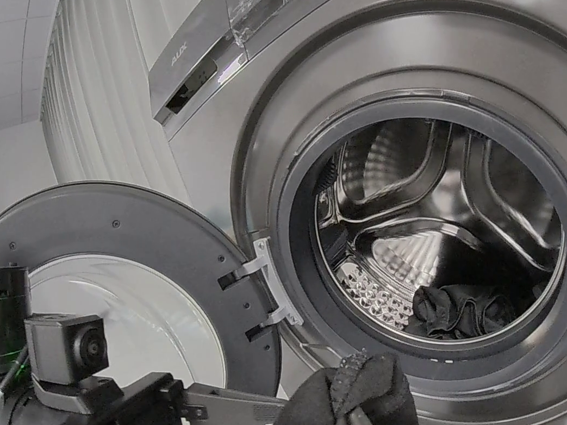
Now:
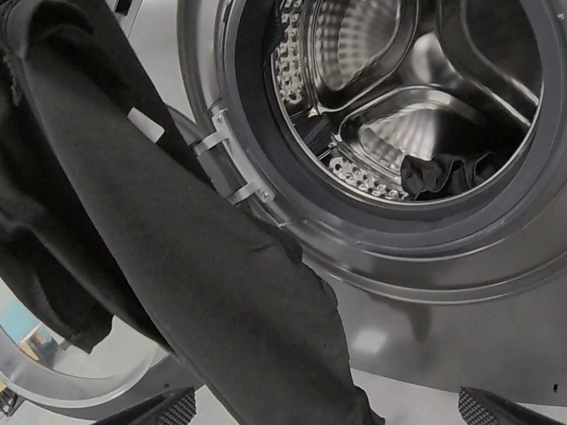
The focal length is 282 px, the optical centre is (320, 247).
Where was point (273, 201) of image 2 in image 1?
[301, 326]
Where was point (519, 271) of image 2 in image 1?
[516, 413]
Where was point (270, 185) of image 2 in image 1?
[300, 312]
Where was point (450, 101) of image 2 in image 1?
[458, 231]
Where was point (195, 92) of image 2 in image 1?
[239, 212]
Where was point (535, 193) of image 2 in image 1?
[539, 367]
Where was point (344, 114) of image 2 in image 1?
[361, 227]
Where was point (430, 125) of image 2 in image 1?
[438, 248]
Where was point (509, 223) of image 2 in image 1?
[514, 384]
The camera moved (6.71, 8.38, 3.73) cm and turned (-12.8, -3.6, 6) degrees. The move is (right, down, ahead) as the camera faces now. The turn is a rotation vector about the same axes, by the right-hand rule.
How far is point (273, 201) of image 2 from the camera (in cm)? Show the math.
In image 1: (301, 326)
Lens distortion: small
Without the rotation = (301, 326) rotated by (12.8, 3.6, -6) degrees = (324, 262)
Shift in y = 262 - 201 = 61 px
Pixels from centre = 262 - 247 = 15 px
Depth = (focal length * move down - pixels from centre * move ahead) / shift = (282 * 8.38 - 15 * 3.73) / 61 = (2363.16 - 55.95) / 61 = 2307.21 / 61 = 37.8 cm
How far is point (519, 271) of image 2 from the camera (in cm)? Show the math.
In image 1: (516, 413)
Lens distortion: too large to triangulate
Depth ≈ 23.4 cm
